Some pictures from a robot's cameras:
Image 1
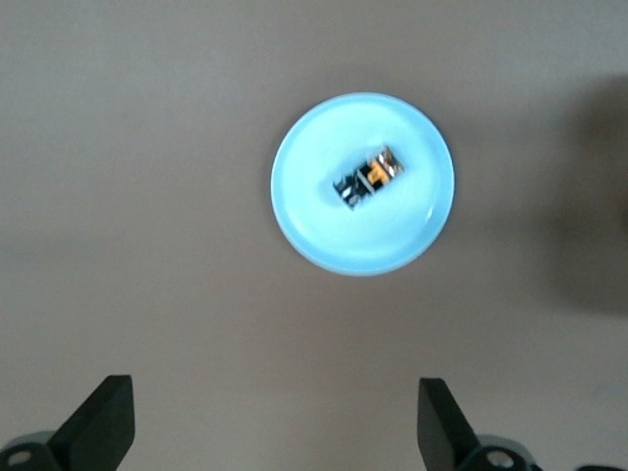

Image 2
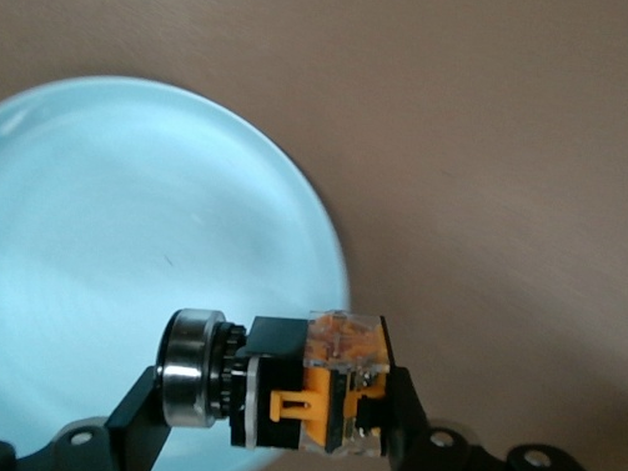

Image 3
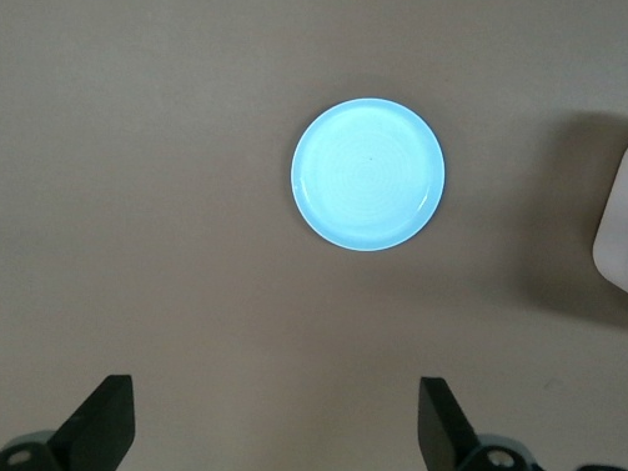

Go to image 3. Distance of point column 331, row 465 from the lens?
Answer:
The depth is 69.1 cm.
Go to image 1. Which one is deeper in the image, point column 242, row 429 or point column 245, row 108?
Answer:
Point column 242, row 429 is further.
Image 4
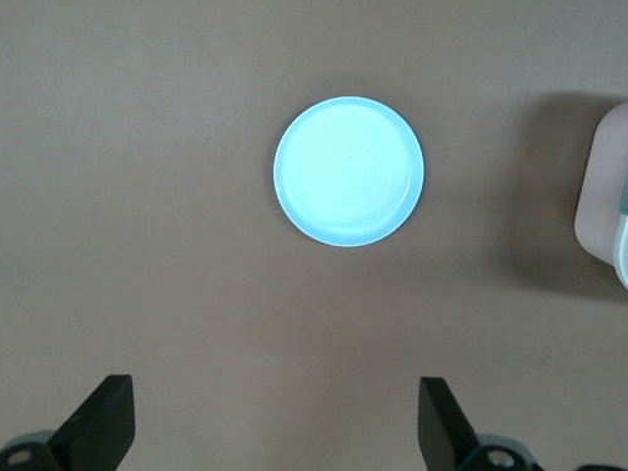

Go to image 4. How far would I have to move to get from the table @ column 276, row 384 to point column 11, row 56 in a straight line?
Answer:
About 54.7 cm apart.
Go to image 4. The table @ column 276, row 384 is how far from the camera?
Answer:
67.7 cm or so.
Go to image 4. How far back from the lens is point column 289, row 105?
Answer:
Close to 60.1 cm.
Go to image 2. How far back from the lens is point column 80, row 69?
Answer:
About 20.1 cm from the camera.
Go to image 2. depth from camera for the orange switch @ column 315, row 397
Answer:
The camera is 13.5 cm from the orange switch @ column 315, row 397.
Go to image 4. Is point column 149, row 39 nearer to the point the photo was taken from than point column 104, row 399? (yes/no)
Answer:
no
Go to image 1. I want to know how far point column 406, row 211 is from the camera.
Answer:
51.4 cm, roughly.
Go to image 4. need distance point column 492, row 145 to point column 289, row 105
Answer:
Around 26.2 cm, point to point.
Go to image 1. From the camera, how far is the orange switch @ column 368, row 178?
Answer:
The orange switch @ column 368, row 178 sits about 47.5 cm away.
